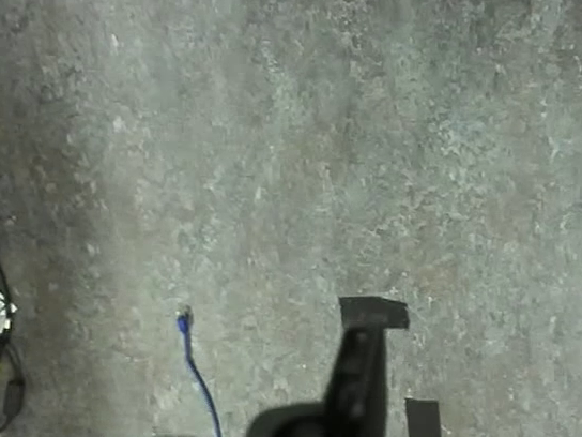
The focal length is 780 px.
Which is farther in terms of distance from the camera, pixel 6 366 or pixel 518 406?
pixel 6 366

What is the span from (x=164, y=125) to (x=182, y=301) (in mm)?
260

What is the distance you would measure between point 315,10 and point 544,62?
304 mm

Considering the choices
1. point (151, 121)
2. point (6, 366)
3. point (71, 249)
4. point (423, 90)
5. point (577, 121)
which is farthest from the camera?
point (6, 366)

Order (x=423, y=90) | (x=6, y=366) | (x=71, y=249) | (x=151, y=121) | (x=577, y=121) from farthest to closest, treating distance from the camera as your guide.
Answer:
(x=6, y=366), (x=71, y=249), (x=151, y=121), (x=423, y=90), (x=577, y=121)

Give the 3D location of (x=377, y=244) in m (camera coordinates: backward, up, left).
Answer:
(-1.083, -0.036, -0.119)

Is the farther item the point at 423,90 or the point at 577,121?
the point at 423,90

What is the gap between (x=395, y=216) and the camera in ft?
3.492

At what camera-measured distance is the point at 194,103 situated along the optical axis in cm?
113.6

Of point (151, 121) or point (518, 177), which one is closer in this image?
point (518, 177)

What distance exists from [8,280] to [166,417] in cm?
32.4

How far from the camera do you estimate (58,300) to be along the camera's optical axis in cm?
129.5

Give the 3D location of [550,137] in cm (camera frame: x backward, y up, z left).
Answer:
(-96.2, 10.4, -32.7)

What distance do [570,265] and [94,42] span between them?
722 mm

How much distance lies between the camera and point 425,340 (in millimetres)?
1085

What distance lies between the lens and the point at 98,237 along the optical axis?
1243 millimetres

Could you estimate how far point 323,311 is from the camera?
1.136 metres

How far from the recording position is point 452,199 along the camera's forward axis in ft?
3.375

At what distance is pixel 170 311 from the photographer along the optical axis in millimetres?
1229

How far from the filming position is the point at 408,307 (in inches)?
42.72

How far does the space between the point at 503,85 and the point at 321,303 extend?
0.402m

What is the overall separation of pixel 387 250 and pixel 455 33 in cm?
30.3

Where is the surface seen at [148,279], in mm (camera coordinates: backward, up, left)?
(-1230, -92, 207)
